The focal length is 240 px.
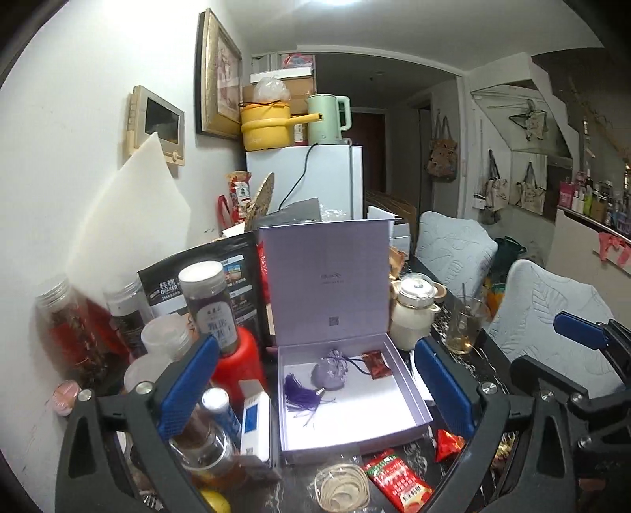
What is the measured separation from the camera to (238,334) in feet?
1.047

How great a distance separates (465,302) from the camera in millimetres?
453

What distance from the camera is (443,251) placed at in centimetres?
81.4

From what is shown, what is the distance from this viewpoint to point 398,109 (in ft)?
9.595

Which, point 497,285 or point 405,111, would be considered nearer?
point 497,285

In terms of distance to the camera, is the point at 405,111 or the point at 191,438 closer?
the point at 191,438

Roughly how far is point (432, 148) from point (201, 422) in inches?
101.50

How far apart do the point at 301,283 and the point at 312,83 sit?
3.574 feet

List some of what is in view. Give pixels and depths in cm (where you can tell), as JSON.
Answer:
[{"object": "red packet", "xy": [396, 480]}, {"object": "red wrapped candy", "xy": [377, 363], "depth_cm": 44.9}, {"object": "red bottle", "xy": [237, 367], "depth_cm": 29.7}, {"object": "purple sachet", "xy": [328, 374], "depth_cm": 41.0}, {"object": "tassel", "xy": [301, 393], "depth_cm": 40.1}, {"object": "glass", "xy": [465, 328]}]

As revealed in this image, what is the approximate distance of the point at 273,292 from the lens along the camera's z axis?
0.421 metres

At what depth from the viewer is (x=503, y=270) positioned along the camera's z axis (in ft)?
5.416

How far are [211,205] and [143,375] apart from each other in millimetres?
712

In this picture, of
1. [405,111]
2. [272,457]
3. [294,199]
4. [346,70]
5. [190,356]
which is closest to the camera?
[190,356]

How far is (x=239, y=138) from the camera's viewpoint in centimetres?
98.7

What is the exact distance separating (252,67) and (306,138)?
83.7 cm

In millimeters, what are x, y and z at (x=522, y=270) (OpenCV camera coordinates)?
(509, 7, 428)

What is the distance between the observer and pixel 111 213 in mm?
279

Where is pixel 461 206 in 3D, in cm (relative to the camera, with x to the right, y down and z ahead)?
(125.3, -51.2, 174.5)
